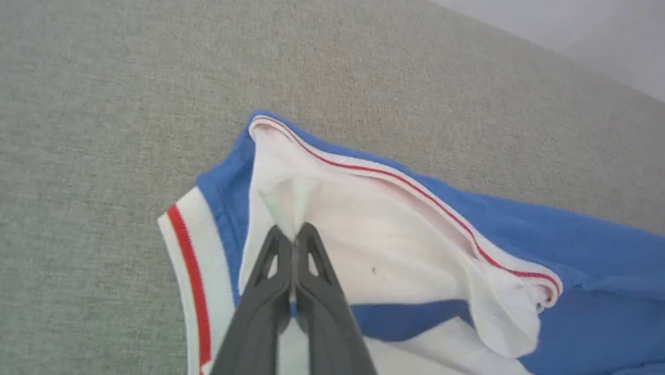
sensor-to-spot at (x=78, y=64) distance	15.8cm
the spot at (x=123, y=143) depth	14.7cm
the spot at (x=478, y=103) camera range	26.9cm
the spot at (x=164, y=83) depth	17.1cm
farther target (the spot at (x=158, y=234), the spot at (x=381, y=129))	the spot at (x=381, y=129)
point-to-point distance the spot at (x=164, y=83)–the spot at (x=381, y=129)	12.6cm
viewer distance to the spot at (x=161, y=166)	14.9cm
